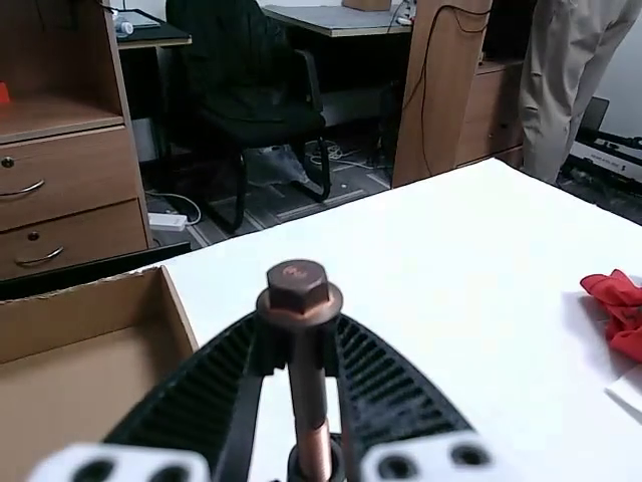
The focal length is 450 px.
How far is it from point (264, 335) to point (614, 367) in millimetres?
348

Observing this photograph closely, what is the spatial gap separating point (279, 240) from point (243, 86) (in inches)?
58.62

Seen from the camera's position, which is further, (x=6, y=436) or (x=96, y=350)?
(x=96, y=350)

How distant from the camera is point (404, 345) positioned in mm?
367

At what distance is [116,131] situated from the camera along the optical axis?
3.344 feet

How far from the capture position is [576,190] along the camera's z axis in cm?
222.4

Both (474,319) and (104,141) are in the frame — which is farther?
(104,141)

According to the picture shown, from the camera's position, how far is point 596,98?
2234mm

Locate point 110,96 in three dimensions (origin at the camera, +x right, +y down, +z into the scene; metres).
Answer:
(-0.486, -0.333, 1.050)

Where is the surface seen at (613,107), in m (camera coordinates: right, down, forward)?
(1.418, -0.647, 2.205)

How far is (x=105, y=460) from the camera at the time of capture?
0.238 ft

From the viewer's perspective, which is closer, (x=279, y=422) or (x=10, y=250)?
(x=279, y=422)

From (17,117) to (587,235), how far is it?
1.103 m

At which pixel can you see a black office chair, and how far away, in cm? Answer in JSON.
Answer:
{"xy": [252, 90], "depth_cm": 181.5}

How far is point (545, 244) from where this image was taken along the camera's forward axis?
0.502 metres

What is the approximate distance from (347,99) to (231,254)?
218.5 centimetres

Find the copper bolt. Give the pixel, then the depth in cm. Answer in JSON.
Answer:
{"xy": [299, 289], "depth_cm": 11.6}

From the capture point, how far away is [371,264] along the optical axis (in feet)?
1.495

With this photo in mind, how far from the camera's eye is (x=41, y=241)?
41.46 inches
